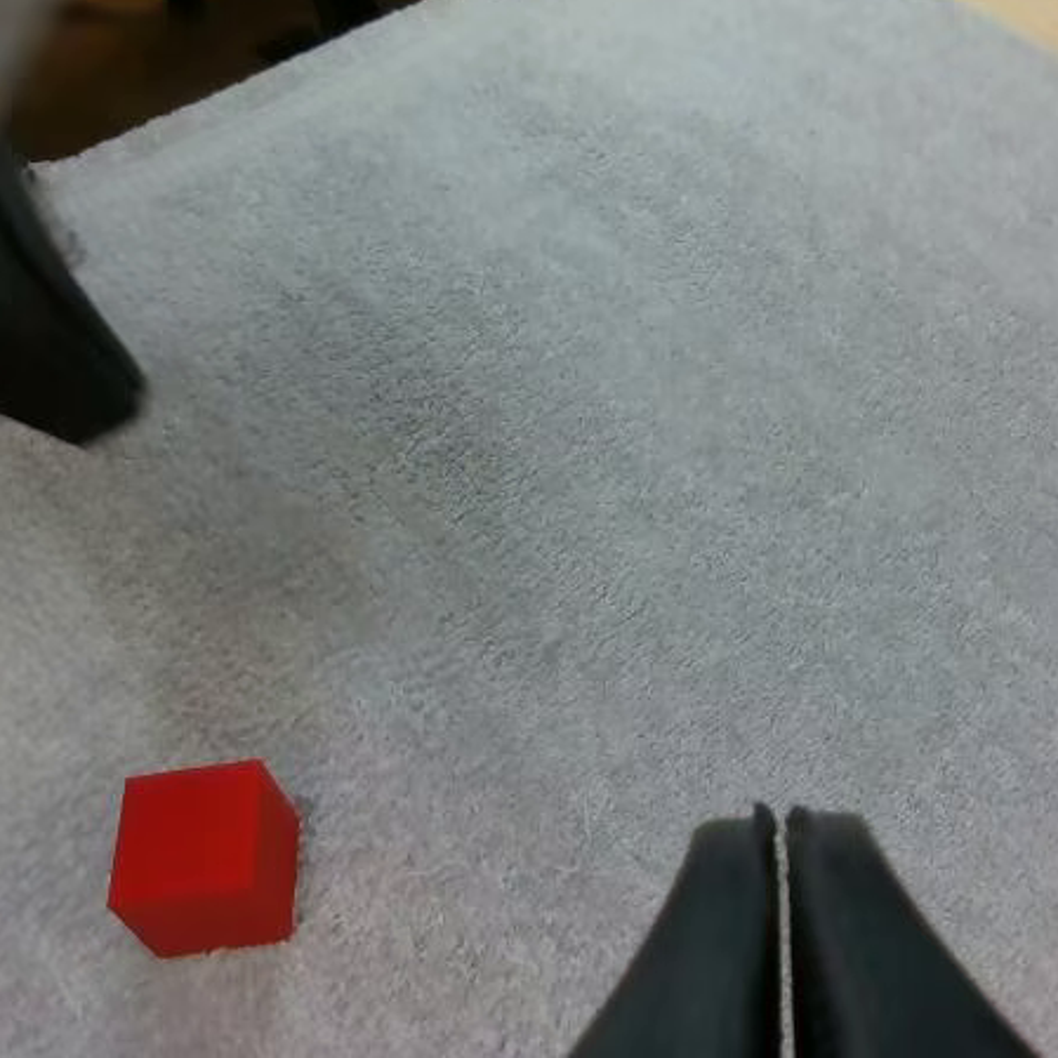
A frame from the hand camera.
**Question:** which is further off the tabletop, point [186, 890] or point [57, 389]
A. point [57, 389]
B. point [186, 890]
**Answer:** A.

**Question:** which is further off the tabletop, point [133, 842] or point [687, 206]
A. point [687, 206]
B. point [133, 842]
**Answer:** B.

